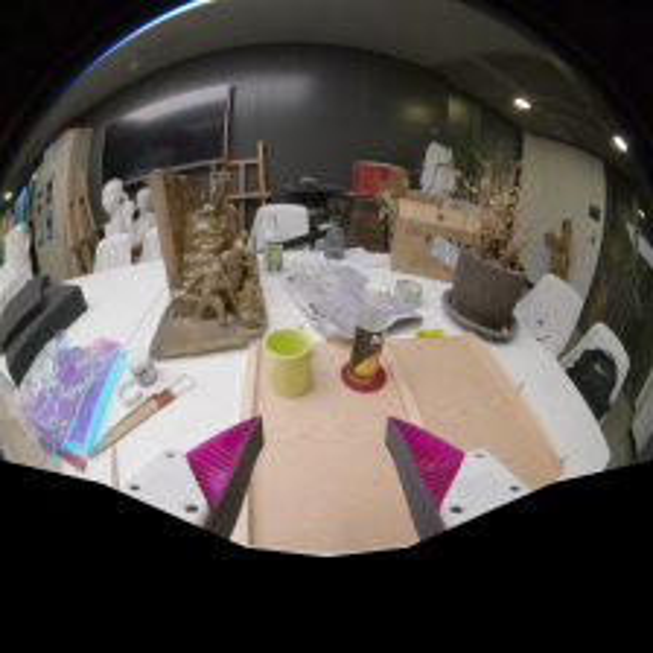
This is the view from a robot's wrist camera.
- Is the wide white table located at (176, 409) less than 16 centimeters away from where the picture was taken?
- No.
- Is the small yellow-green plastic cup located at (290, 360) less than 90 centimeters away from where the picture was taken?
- Yes.
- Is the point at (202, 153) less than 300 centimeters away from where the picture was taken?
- Yes.
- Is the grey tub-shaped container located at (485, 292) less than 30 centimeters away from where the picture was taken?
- No.
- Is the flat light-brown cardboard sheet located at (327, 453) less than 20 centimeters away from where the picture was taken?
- No.
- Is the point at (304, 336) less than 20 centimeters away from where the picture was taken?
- No.
